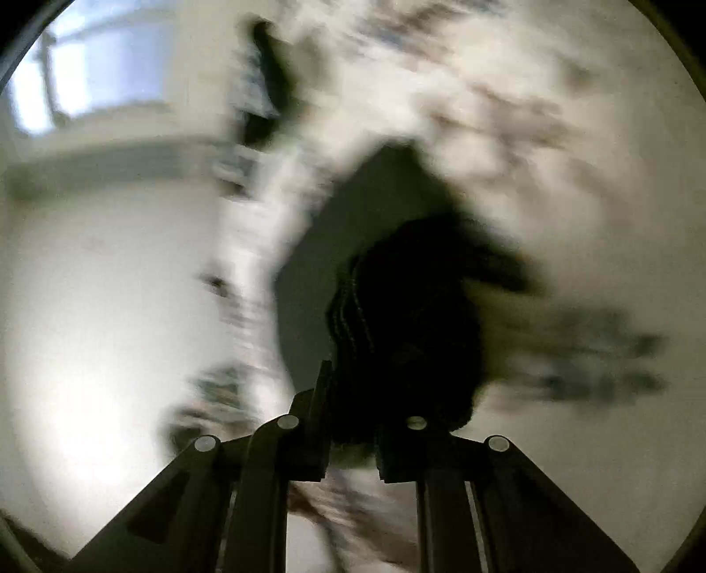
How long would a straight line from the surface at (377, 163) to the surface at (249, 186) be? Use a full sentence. The segment joining the surface at (377, 163) and the surface at (249, 186) has a length of 0.328m.
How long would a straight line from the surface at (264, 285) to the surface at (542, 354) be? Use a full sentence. The segment joining the surface at (264, 285) and the surface at (542, 354) has a length of 0.331m.
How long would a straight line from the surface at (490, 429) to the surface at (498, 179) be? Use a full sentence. The segment joining the surface at (490, 429) and the surface at (498, 179) has a length of 0.109m.
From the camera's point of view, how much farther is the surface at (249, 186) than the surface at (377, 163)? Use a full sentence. The surface at (249, 186) sits deeper in the scene than the surface at (377, 163), by 0.252m.
